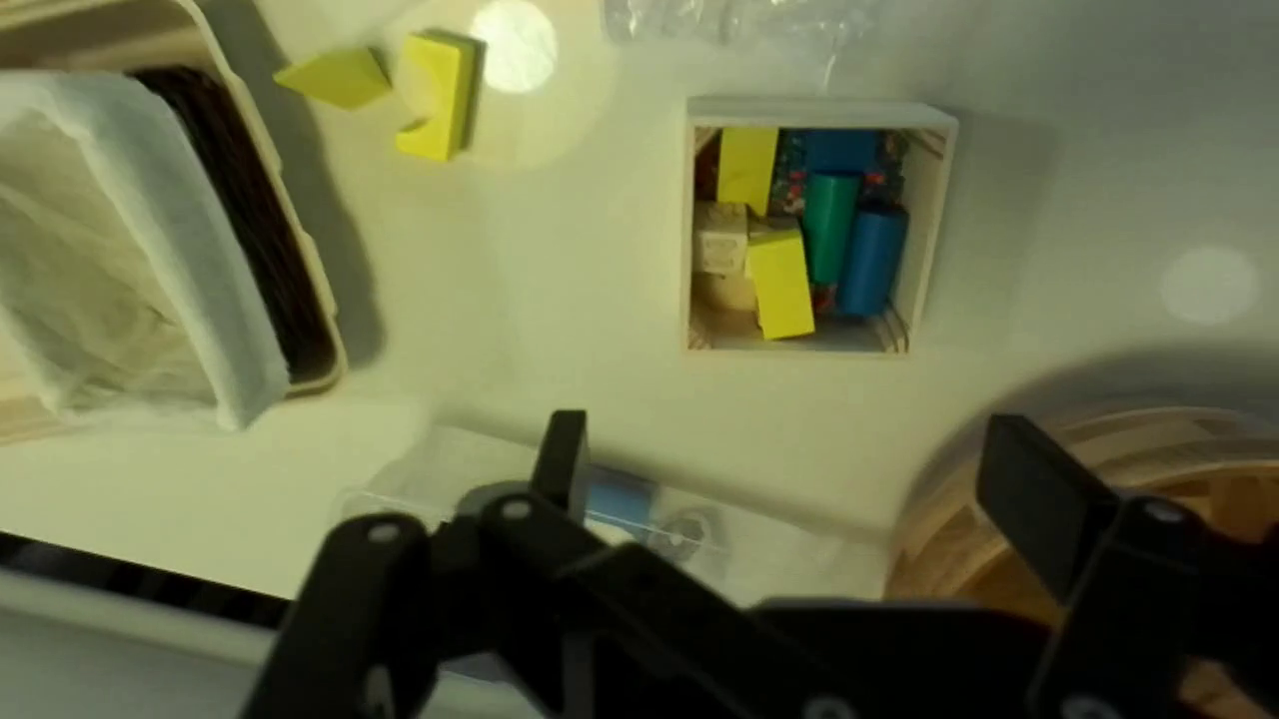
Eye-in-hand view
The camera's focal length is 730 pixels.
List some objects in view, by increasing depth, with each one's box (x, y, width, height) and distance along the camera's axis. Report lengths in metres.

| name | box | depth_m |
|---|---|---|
| yellow block | [397, 33, 81, 129] | 0.380 |
| yellow block | [274, 48, 117, 62] | 0.387 |
| blue block | [805, 129, 74, 45] | 0.395 |
| yellow block | [747, 228, 68, 112] | 0.399 |
| round wooden basket | [885, 407, 394, 311] | 0.400 |
| yellow block | [716, 127, 62, 90] | 0.401 |
| green cylinder | [802, 174, 59, 111] | 0.404 |
| natural wood block | [693, 202, 55, 73] | 0.404 |
| blue cylinder | [835, 207, 73, 110] | 0.407 |
| wooden box | [680, 97, 278, 259] | 0.434 |
| blue block | [582, 464, 71, 77] | 0.505 |
| clear plastic container | [335, 427, 549, 179] | 0.558 |

